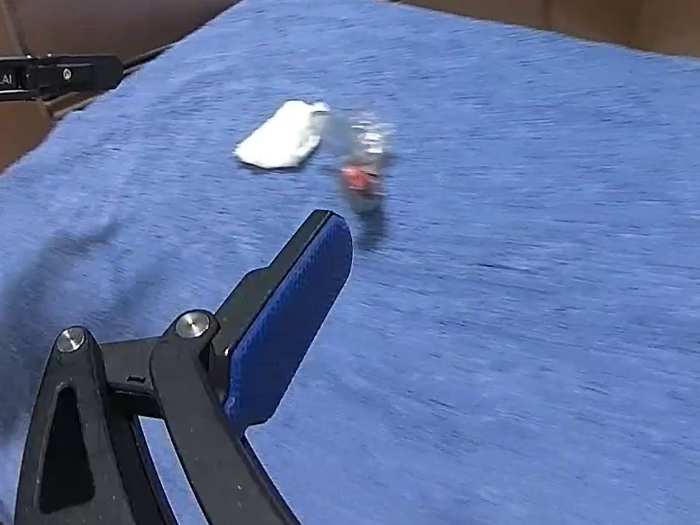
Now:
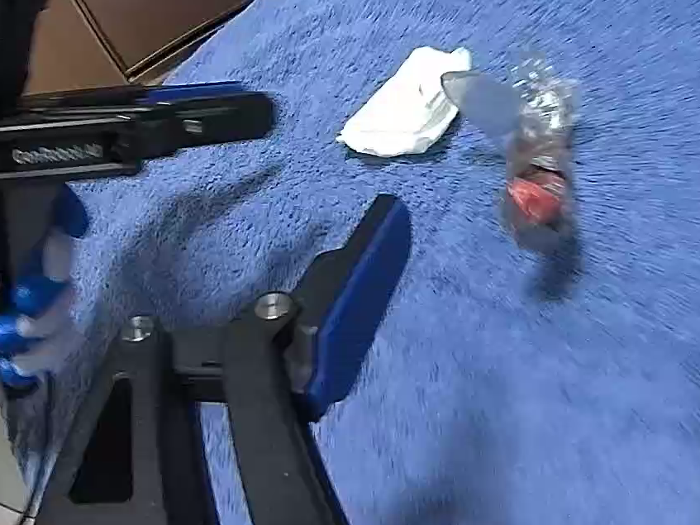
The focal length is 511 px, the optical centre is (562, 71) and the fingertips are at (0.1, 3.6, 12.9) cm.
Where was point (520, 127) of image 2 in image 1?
[354, 150]
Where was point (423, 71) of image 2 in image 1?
[294, 114]
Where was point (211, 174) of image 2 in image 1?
[136, 175]
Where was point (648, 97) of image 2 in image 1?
[438, 142]
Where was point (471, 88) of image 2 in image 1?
[329, 123]
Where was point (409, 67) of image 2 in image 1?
[284, 110]
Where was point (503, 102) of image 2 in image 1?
[346, 135]
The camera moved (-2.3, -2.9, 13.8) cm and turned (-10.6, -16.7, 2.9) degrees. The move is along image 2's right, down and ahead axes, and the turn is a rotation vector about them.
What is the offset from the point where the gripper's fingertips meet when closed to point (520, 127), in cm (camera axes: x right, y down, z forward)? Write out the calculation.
Match in image 1: (354, 150)
Lens distortion: too large to triangulate
Depth by eye ≈ 22.1 cm
Right of the camera = (x − centre x) × depth ÷ focal length = (520 − 562) × 22.1 ÷ 511 = -1.8 cm
Down from the camera = (y − centre y) × depth ÷ focal length = (127 − 71) × 22.1 ÷ 511 = 2.4 cm
Offset = (right, down, depth) − fingertips = (-1.8, 2.4, 22.1) − (0.1, 3.6, 12.9) = (-1.9, -1.2, 9.2) cm
Between the fingers? no
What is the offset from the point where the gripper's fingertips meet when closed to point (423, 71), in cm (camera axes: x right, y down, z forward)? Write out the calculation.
Match in image 1: (294, 114)
Lens distortion: too large to triangulate
Depth by eye ≈ 26.7 cm
Right of the camera ≈ -7.5 cm
Down from the camera ≈ 0.0 cm
Offset = (right, down, depth) − fingertips = (-7.5, 0.0, 26.7) − (0.1, 3.6, 12.9) = (-7.6, -3.6, 13.8) cm
Between the fingers? no
